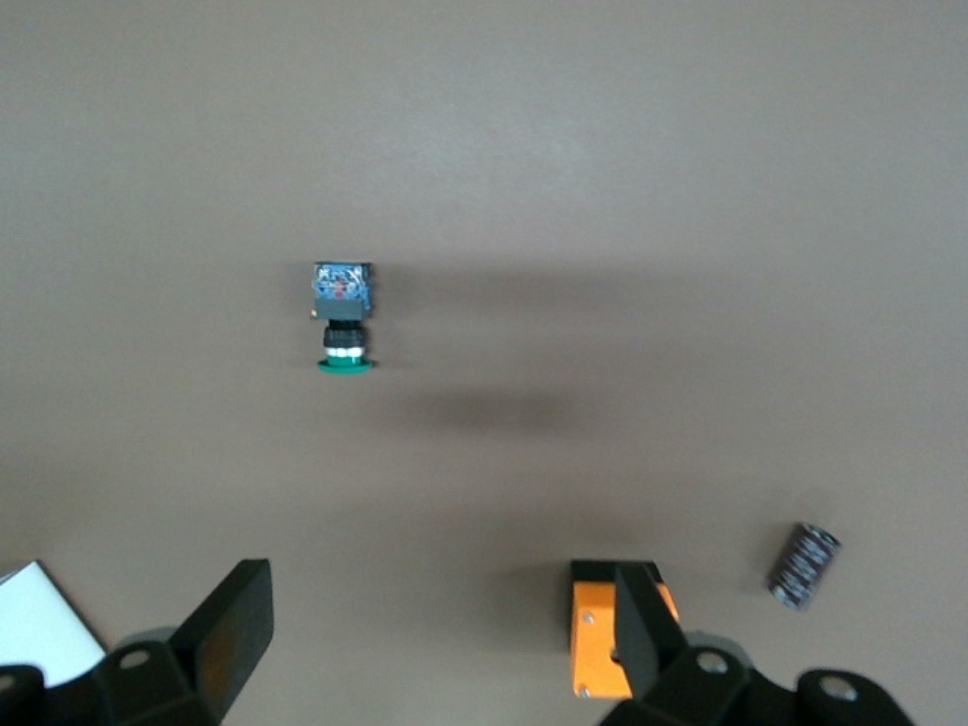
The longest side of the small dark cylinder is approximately 2.7 in.
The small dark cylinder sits 17.8 in from the camera.
